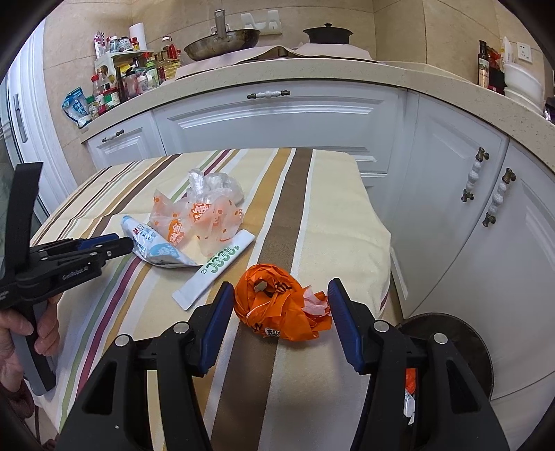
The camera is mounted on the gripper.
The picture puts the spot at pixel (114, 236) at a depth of 7.5 in.
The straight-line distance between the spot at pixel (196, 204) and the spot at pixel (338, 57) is 22.6 in.
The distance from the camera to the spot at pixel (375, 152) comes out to 24.2 in.
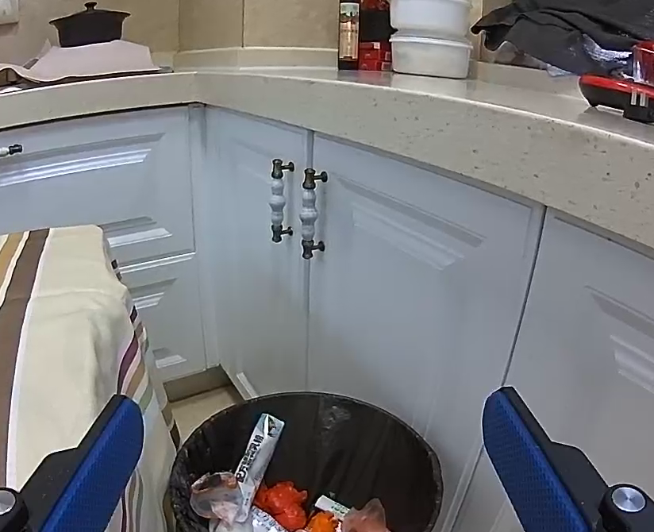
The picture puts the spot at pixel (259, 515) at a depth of 19.1 in.
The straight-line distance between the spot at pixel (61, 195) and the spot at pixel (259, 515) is 26.4 in.
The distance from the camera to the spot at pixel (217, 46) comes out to 42.2 in.
